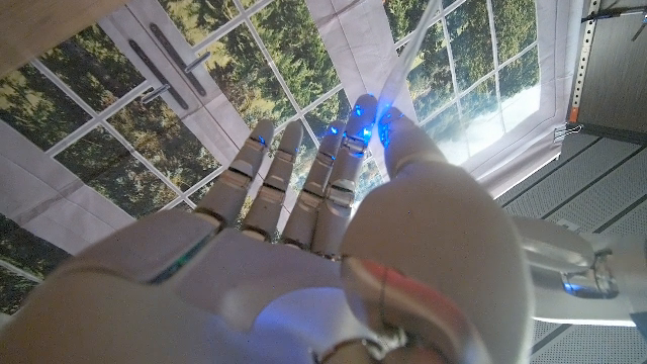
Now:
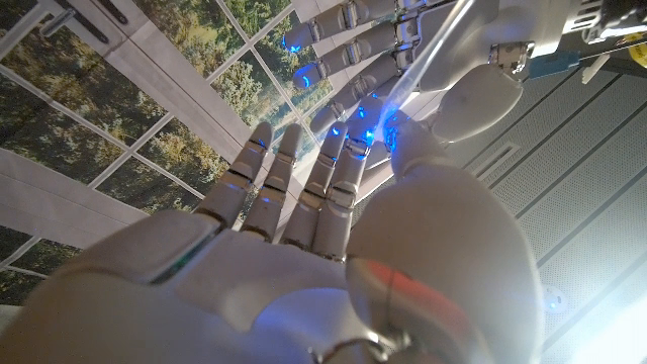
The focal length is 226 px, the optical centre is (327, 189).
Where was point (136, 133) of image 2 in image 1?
[191, 181]
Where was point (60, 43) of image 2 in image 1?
[152, 108]
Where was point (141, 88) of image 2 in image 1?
[204, 145]
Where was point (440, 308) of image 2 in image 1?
moved
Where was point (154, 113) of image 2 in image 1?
[209, 166]
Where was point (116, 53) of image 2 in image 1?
[192, 116]
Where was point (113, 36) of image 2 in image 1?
[192, 104]
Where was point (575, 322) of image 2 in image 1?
out of view
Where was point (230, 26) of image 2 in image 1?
[287, 99]
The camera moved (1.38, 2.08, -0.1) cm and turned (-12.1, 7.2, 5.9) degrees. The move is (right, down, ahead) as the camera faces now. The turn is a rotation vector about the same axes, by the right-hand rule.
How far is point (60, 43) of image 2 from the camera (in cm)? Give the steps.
In image 1: (152, 108)
Lens distortion: small, but non-square pixels can throw off triangulation
Estimated depth ≈ 35.6 cm
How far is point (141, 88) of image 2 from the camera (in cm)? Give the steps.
In image 1: (204, 145)
Lens distortion: small, but non-square pixels can throw off triangulation
Estimated depth ≈ 42.8 cm
